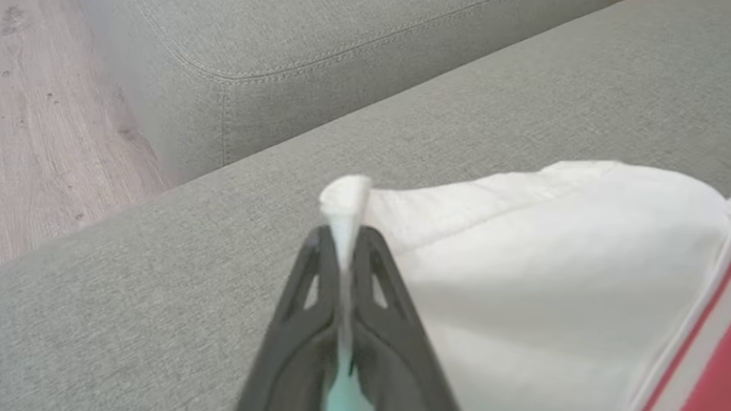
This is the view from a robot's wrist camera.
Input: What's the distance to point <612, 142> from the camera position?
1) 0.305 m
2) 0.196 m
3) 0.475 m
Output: 1)
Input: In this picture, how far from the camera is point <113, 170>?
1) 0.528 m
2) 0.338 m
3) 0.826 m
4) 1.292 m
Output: 3)
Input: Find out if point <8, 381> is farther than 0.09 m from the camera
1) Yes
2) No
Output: 1)
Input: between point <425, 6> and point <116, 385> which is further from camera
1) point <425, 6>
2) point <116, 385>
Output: 1)
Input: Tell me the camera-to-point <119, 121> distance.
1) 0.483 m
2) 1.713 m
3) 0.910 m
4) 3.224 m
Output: 3)
